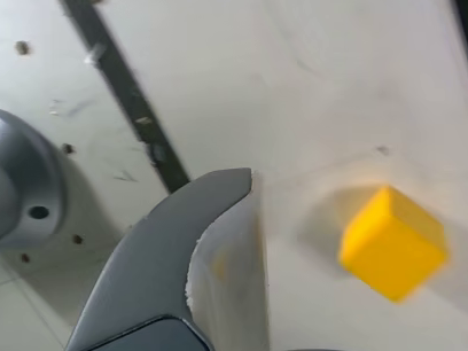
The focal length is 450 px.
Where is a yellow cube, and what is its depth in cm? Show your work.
Location: (394, 249)
Edge pixels: (356, 216), (429, 275)
Size in the image = √((429 − 356)² + (275 − 216)²) = 94 px
True size ≈ 5.3 cm
Distance = focal length × true size / size in the image = 450 × 5.3 / 94 = 25.4 cm
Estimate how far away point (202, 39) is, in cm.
24.7
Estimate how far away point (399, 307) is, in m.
0.289
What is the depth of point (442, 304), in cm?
28.1
